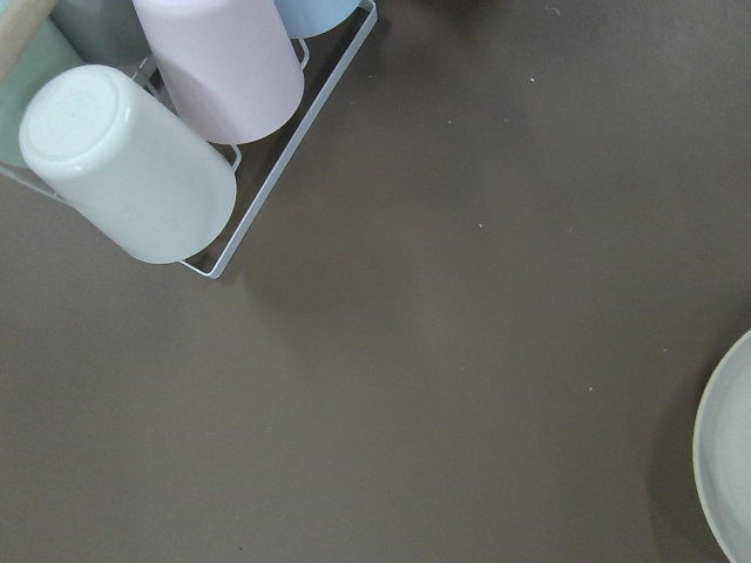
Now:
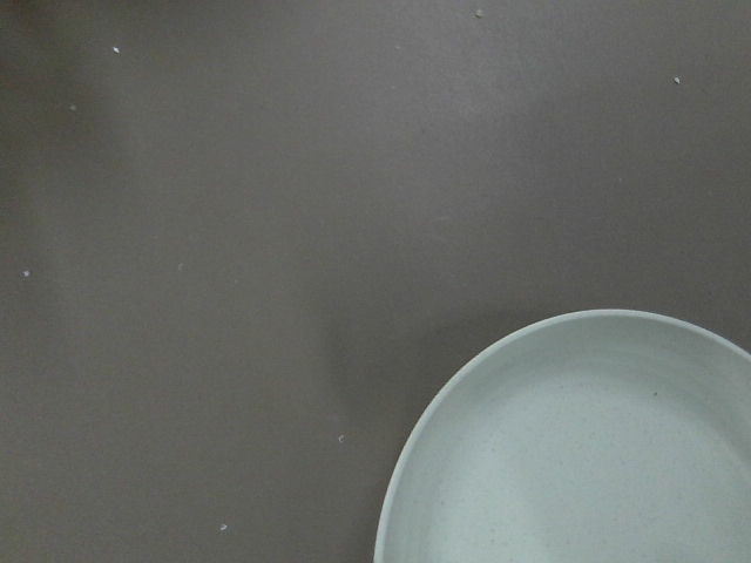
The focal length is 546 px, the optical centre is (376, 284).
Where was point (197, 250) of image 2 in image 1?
[582, 221]
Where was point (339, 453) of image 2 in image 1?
[664, 359]
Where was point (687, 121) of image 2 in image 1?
out of view
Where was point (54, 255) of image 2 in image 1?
[497, 216]
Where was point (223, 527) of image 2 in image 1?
[591, 388]
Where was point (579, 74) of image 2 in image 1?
out of view
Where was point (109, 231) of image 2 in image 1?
[529, 204]
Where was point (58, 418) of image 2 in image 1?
[499, 312]
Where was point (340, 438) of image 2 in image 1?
[665, 350]
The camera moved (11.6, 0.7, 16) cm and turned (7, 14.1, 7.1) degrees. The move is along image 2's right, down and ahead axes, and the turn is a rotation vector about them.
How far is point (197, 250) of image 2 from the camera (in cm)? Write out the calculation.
Match in image 1: (582, 221)
Lens distortion: small
Corrected for the turn = (582, 221) rotated by (-7, -14.1, -7.1) degrees = (433, 274)
Disparity in x = 433 - 197 = 236 px
Pixels from centre = 433 - 376 = 57 px
Depth = (focal length * move right - pixels from centre * move ahead) / disparity = (546 * 11.6 - 57 * 16) / 236 = (6333.6 - 912) / 236 = 5421.6 / 236 = 23.0 cm
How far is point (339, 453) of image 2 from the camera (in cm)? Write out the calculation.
Match in image 1: (664, 359)
Lens distortion: small
Corrected for the turn = (664, 359) rotated by (-7, -14.1, -7.1) degrees = (523, 392)
Disparity in x = 523 - 339 = 184 px
Pixels from centre = 523 - 376 = 147 px
Depth = (focal length * move right - pixels from centre * move ahead) / disparity = (546 * 11.6 - 147 * 16) / 184 = (6333.6 - 2352) / 184 = 3981.6 / 184 = 21.6 cm
